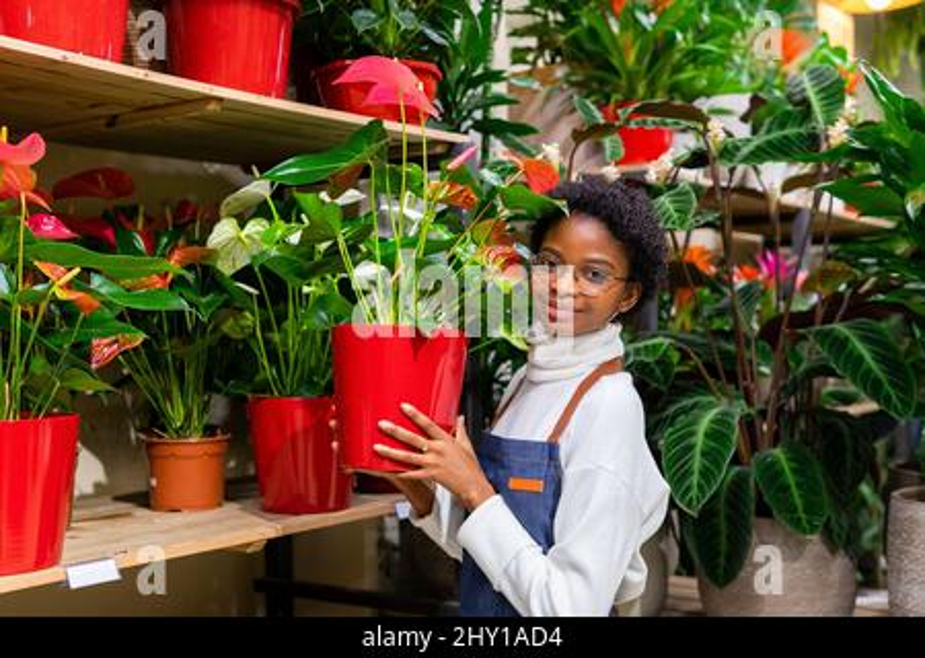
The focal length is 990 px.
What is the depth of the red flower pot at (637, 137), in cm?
216.0
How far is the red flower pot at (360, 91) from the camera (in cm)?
162.1
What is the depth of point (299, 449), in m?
1.464
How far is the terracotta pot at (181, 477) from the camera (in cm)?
149.8
